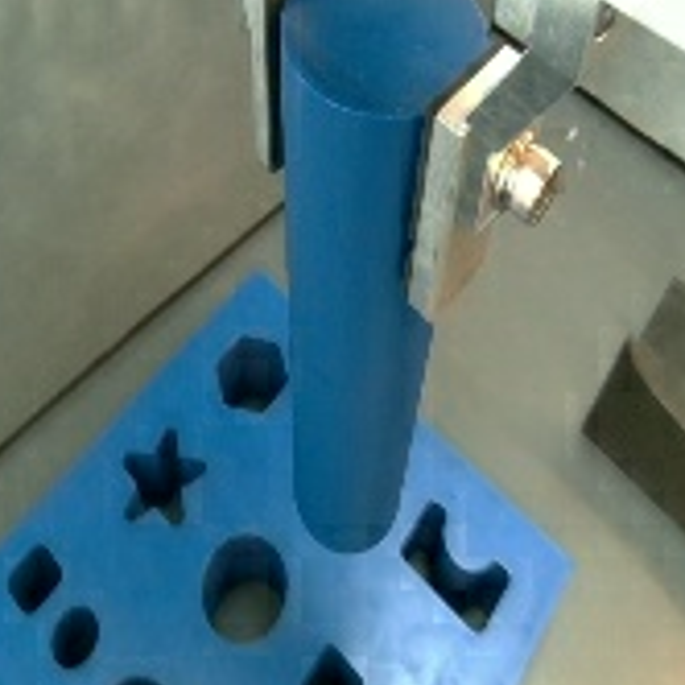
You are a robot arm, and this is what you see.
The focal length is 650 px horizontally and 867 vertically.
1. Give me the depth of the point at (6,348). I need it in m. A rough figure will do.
About 0.39 m from the camera.
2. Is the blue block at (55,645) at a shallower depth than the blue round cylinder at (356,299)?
No
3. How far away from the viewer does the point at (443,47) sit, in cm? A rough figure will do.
Looks like 12 cm.
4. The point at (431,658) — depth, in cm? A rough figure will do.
It's 31 cm away.
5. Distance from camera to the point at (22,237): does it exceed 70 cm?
No
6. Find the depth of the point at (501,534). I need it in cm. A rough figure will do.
Close to 34 cm.
